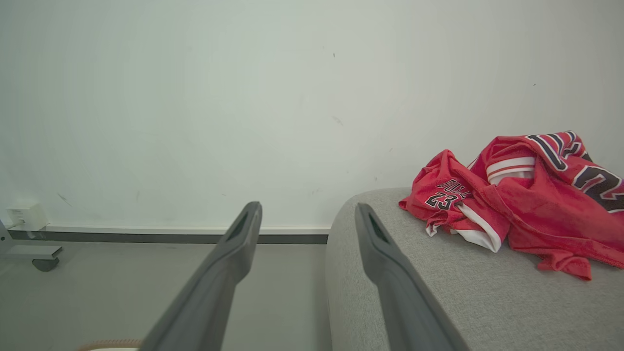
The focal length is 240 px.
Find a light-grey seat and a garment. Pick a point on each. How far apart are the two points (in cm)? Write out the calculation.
Light-grey seat: at (518, 307), depth ≈ 22.4 cm
Garment: at (536, 183), depth ≈ 25.7 cm
Offset across the image ≈ 13.5 cm
Depth offset = 25.7 − 22.4 = 3.3 cm
Straight-line distance = √(offset across the image² + depth offset²) = √(13.5² + 3.3²) = 13.9 cm
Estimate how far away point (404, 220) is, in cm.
37.4
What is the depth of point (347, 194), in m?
0.763
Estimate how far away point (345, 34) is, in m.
0.561
